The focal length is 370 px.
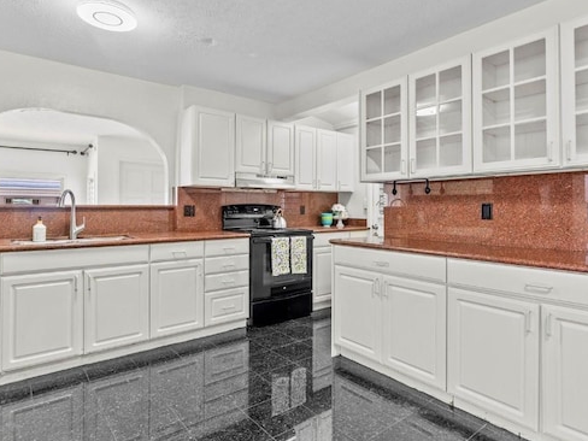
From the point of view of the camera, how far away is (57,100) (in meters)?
3.08

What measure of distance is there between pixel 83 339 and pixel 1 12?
7.26ft

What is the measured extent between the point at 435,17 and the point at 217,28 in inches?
57.6

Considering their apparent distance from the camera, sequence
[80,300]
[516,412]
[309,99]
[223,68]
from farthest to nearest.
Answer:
[309,99]
[223,68]
[80,300]
[516,412]

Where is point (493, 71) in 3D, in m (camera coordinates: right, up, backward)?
(1.26, 0.94, -2.29)

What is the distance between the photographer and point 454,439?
72.7 inches

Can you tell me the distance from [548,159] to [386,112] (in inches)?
47.7

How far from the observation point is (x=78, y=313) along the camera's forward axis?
103 inches

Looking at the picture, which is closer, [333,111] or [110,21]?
[110,21]

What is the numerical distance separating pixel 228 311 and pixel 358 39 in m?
2.52

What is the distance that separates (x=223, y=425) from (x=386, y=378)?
3.58 feet

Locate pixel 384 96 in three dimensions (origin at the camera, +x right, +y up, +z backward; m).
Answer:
(0.72, 0.98, -2.87)

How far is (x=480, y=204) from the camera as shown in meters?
2.60

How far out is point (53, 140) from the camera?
6064mm

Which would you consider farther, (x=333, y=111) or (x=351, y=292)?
(x=333, y=111)

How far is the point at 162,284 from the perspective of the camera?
9.83 ft

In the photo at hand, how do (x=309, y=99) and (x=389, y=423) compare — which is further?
(x=309, y=99)

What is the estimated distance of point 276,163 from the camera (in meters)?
4.11

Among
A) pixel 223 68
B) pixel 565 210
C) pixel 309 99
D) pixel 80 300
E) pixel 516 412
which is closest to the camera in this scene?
pixel 516 412

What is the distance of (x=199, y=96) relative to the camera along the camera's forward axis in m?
3.83

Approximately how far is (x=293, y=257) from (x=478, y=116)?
2115 mm

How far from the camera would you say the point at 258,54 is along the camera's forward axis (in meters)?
2.96

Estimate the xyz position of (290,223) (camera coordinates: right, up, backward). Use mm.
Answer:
(-38, -32, -4641)
